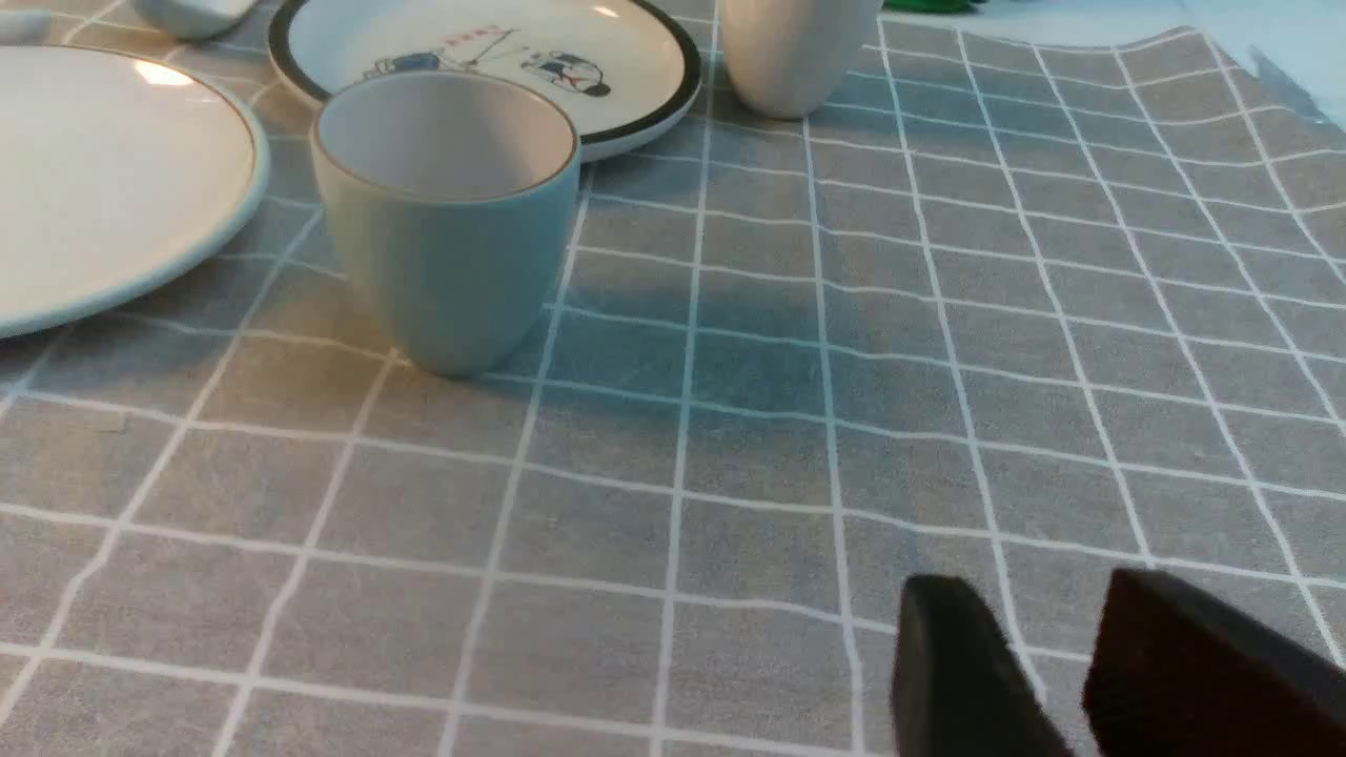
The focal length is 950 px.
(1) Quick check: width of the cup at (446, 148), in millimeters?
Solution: 67 mm.
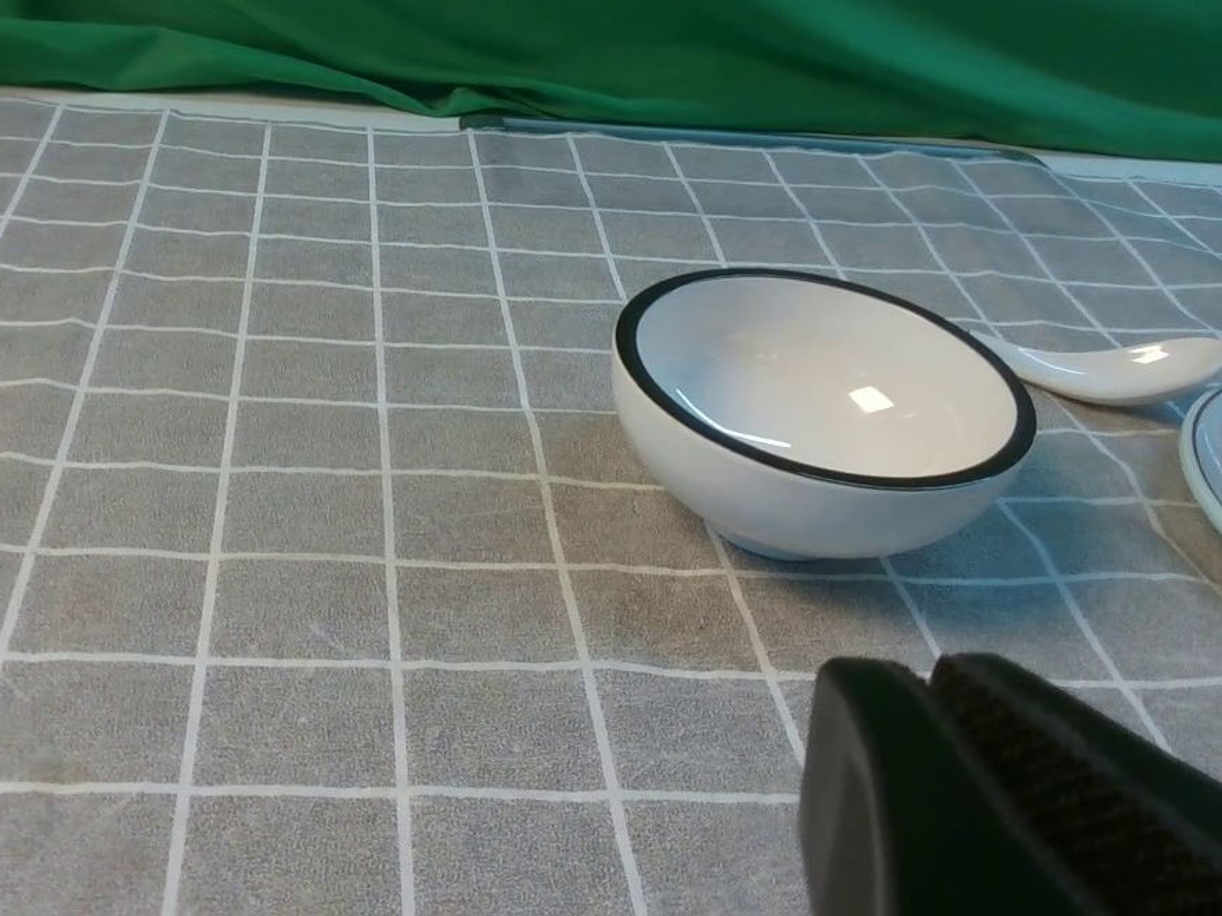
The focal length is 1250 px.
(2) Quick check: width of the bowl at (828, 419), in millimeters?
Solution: 110 mm.
